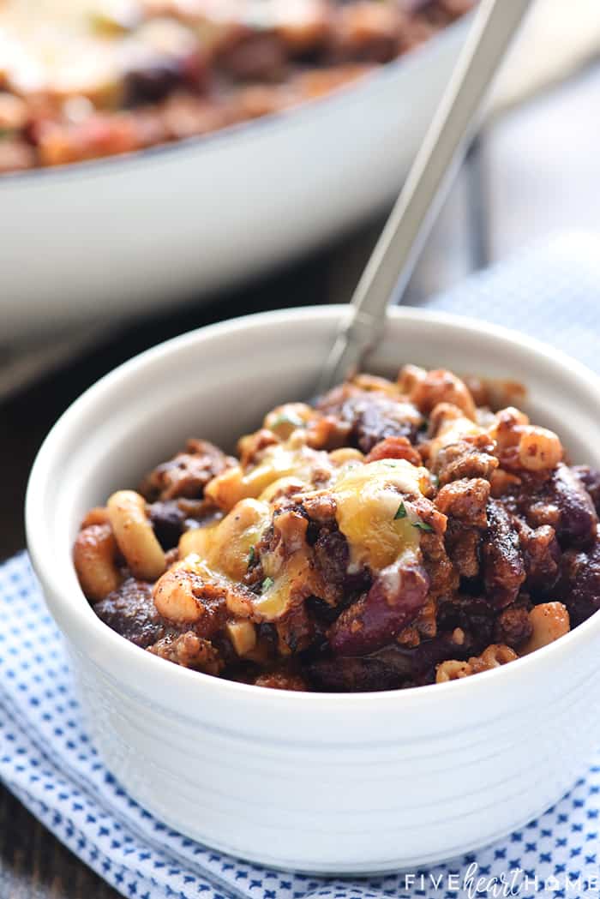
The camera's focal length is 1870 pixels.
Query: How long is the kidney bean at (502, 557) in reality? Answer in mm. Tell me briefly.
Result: Looks like 17 mm.
